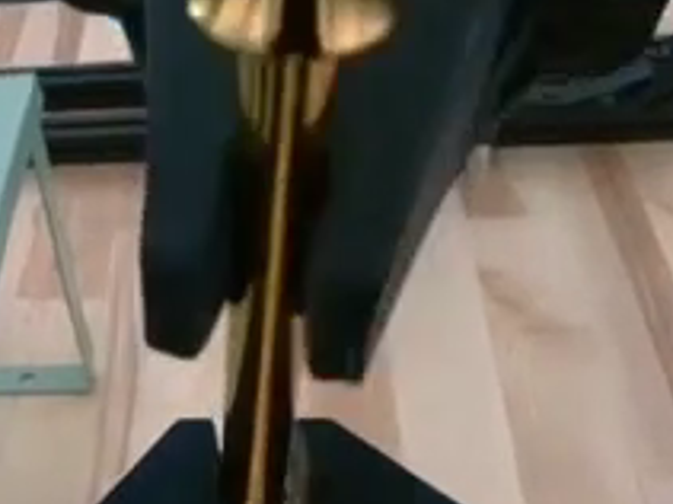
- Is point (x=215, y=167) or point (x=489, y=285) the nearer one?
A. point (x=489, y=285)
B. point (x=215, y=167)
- B
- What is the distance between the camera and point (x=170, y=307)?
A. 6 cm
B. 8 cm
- B
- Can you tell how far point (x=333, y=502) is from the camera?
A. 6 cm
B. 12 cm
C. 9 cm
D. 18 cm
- C
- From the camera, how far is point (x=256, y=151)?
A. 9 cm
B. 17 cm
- A
